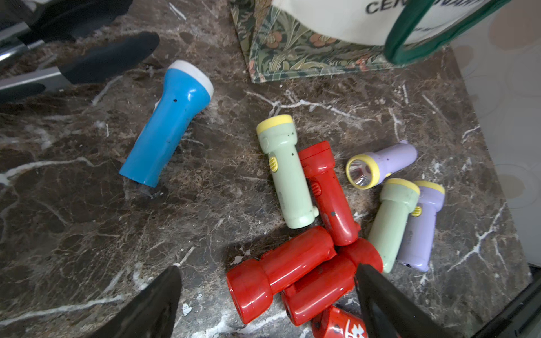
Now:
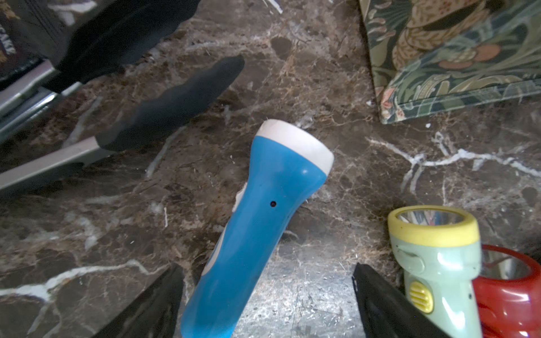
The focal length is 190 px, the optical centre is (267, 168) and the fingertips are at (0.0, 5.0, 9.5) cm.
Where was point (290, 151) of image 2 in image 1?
[187, 75]
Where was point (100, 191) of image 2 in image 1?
[55, 112]
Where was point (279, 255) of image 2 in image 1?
[192, 155]
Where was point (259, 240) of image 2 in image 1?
[169, 120]
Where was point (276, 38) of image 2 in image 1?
[183, 32]
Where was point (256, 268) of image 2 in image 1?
[169, 136]
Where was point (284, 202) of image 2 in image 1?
[182, 101]
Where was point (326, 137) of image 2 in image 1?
[219, 88]
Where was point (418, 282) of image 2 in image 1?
[271, 157]
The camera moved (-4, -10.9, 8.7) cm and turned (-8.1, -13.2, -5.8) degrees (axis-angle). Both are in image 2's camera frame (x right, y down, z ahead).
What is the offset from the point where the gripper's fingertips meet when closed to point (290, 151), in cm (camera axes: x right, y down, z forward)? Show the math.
Same point in image 1: (187, 75)
Lens distortion: small, but non-square pixels can throw off triangulation
Depth ≈ 9.3 cm
Right of the camera = (x - centre x) * depth / focal length = (290 - 267) * 9.3 / 190 = 1.1 cm
Down from the camera = (y - centre y) * depth / focal length = (151 - 168) * 9.3 / 190 = -0.8 cm
From the fingertips = (right, down, depth) - fingertips = (1.1, -0.8, 9.3) - (0.0, 5.0, 9.5) = (1.1, -5.8, -0.2) cm
Would the fingertips close on that exact spot? no
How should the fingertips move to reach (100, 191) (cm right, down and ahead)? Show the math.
Same point in image 1: (55, 112)
Lens distortion: small
Without the rotation = (55, 112) rotated by (8.1, 13.2, 5.8) degrees = (133, 79)
Shift in y = 79 - 191 = -112 px
Pixels from centre = 79 - 168 = -89 px
Depth = (focal length * move down - pixels from centre * move ahead) / shift = (190 * (-10.9) - (-89) * 8.7) / (-112) = (-2071 - (-774.3)) / (-112) = -1296.7 / (-112) = 11.6 cm
Right of the camera = (x - centre x) * depth / focal length = (100 - 267) * 11.6 / 190 = -10.2 cm
Down from the camera = (y - centre y) * depth / focal length = (191 - 168) * 11.6 / 190 = 1.4 cm
From the fingertips = (right, down, depth) - fingertips = (-10.2, 1.4, 11.6) - (0.0, 5.0, 9.5) = (-10.2, -3.6, 2.1) cm
Would the fingertips close on that exact spot? no
